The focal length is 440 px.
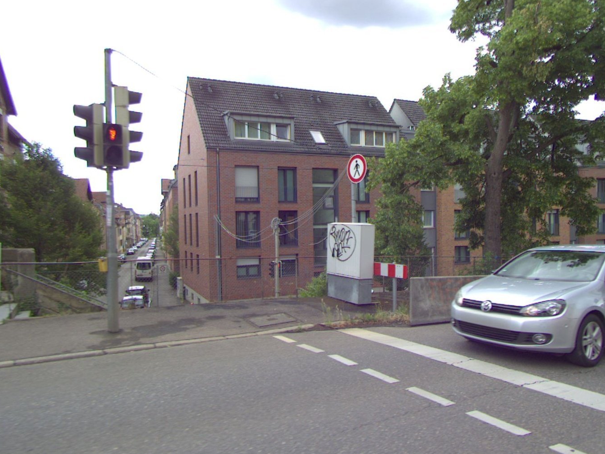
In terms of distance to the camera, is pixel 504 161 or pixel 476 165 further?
pixel 504 161

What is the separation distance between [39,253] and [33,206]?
129 centimetres

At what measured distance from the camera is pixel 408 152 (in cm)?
1576

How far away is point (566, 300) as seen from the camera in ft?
18.9

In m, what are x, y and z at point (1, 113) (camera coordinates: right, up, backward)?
(-20.78, 7.50, -29.88)

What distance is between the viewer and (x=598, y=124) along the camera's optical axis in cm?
1429

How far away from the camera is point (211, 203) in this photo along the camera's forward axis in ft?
88.6

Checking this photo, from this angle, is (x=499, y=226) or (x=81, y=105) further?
(x=499, y=226)

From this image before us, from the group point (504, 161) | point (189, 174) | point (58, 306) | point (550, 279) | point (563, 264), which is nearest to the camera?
point (550, 279)

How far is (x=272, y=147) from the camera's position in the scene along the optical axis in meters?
28.5

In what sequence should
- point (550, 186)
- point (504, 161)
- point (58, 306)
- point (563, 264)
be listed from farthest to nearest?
point (504, 161) → point (550, 186) → point (58, 306) → point (563, 264)

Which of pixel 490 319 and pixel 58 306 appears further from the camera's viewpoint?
pixel 58 306

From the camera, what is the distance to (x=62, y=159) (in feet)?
44.1

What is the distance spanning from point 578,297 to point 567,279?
0.32m

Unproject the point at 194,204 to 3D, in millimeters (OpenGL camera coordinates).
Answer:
(-7437, 1463, -30129)

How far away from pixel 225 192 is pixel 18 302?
20809mm

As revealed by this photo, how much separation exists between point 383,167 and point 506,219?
617 centimetres

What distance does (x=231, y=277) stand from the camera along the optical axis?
90.4 ft

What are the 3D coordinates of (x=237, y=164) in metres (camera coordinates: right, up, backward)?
(-4.14, 3.79, -27.93)

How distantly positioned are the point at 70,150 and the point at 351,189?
26.2m

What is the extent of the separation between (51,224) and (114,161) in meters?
7.50

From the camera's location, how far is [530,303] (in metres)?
5.94

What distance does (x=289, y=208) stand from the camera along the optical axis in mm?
29504
